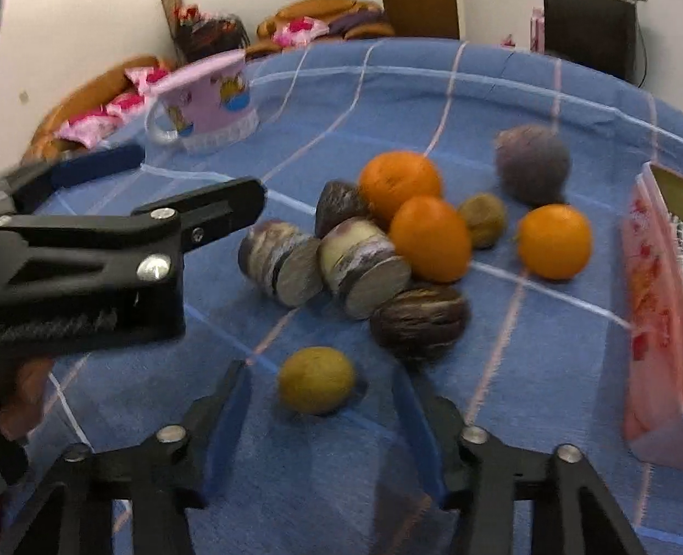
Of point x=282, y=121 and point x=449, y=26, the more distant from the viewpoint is point x=449, y=26.
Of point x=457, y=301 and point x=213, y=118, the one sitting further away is point x=213, y=118.
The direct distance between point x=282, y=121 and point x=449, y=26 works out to 428.5 cm.
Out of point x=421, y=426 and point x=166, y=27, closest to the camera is point x=421, y=426.
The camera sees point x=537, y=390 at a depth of 11.1 cm.
